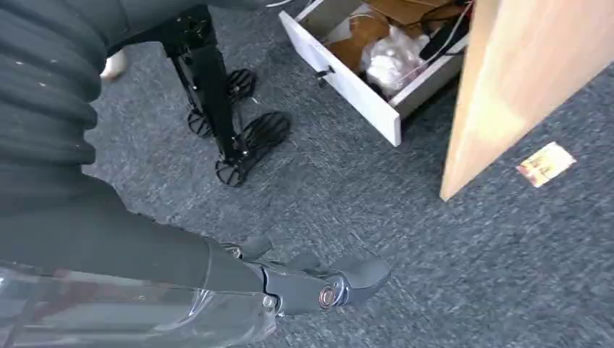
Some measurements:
What is the depth value of point (376, 37)? Give it in m. -> 0.750
Say the depth of point (462, 35). Give it in m. -> 0.648
dist point (517, 144) to point (239, 155)? Give it in m. -> 0.625
How far away from the viewer does point (552, 114) sit? Give it in m. -> 0.641
How far does point (580, 87) lie from the point of view of this shot? Give it in m. -> 0.621
